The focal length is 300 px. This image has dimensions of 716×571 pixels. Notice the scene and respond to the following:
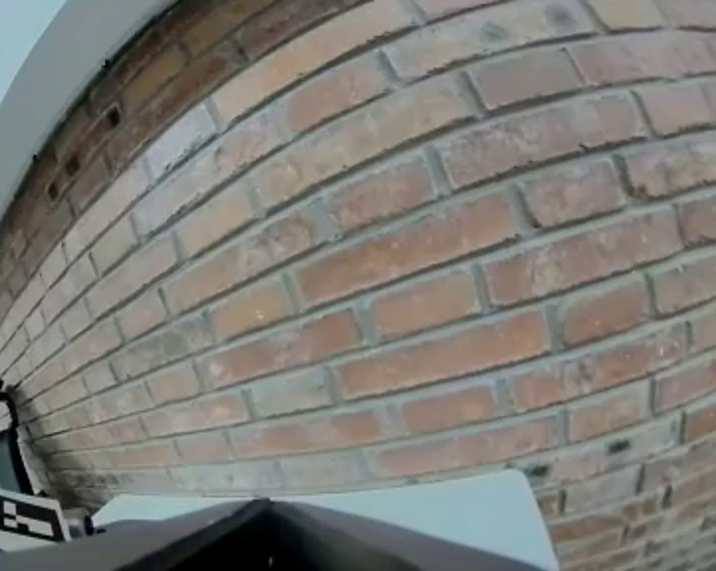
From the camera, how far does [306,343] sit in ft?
1.075

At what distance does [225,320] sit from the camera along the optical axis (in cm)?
33.9

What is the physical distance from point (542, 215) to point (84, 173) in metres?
0.590

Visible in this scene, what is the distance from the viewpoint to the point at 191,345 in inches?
13.85

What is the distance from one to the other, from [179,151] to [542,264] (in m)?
0.412

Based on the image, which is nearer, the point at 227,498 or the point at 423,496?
the point at 423,496

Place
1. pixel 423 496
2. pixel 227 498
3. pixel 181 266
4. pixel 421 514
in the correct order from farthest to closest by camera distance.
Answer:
pixel 227 498 > pixel 181 266 > pixel 423 496 > pixel 421 514

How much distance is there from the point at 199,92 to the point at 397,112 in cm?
22.8

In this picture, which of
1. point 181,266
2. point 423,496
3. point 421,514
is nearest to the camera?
point 421,514

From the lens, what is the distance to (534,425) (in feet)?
0.974

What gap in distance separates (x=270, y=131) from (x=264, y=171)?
0.043 meters

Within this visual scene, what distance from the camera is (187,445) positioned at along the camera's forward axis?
0.373 m

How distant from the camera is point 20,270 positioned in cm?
39.6

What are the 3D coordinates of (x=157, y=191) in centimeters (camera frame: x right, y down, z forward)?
(-24.6, -13.3, 33.4)

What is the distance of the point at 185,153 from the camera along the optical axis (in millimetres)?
323

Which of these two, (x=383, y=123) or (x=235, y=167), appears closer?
(x=383, y=123)

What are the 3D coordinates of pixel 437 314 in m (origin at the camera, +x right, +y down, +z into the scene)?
(0.079, 0.027, 0.304)

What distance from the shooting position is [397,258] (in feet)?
0.997

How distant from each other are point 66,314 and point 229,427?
384 millimetres

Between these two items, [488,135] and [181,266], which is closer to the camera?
[488,135]

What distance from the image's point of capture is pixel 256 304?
331mm

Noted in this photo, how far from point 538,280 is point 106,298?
1.849 feet

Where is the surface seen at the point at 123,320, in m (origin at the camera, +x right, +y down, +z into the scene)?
(-0.349, 0.037, 0.365)
